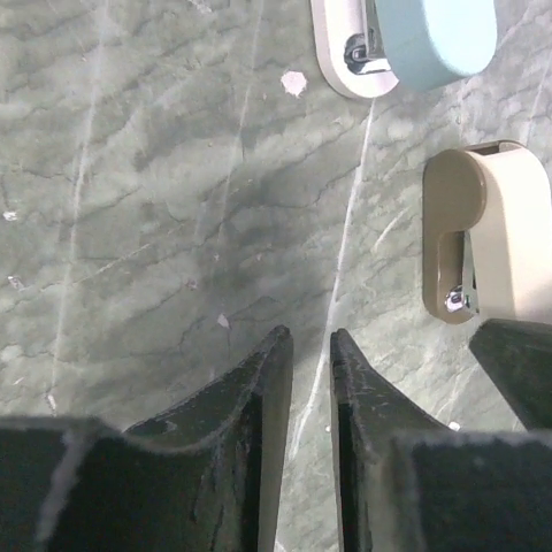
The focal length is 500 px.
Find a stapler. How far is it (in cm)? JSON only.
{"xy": [421, 43], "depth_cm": 10.5}
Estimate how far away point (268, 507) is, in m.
0.095
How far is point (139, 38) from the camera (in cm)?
11.1
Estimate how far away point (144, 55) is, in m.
0.112
